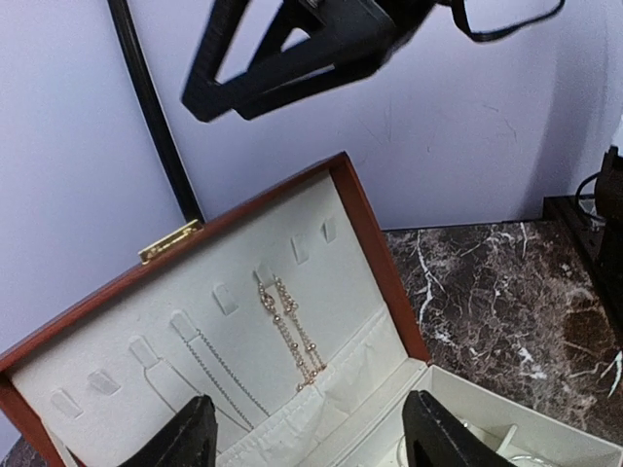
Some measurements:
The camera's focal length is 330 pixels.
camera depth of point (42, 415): 111 millimetres
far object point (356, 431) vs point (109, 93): point (109, 93)
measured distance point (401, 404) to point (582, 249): 349 millimetres
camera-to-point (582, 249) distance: 343 millimetres
